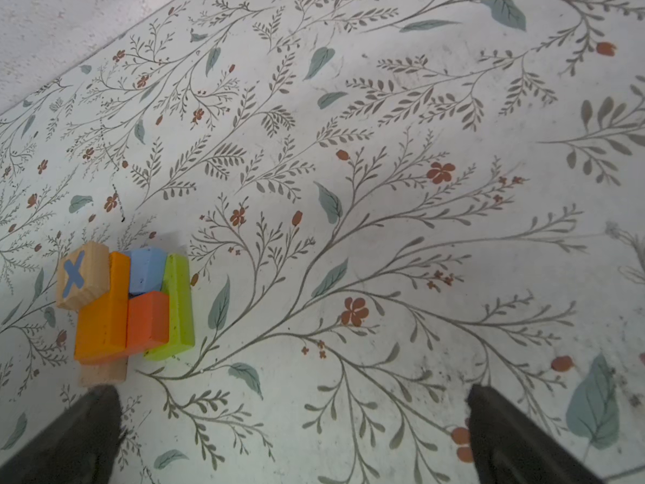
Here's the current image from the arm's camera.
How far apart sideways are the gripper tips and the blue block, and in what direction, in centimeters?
9.6cm to the left
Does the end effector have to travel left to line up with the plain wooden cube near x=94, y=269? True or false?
true
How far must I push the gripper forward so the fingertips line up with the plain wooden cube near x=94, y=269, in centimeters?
12.1cm
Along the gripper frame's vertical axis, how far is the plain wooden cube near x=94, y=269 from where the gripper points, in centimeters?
4.7cm down
